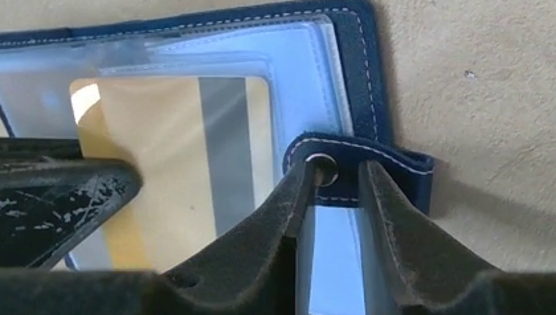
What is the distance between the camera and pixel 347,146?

0.151 m

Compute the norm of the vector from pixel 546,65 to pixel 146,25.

0.119 m

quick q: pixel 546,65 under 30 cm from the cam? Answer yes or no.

Yes

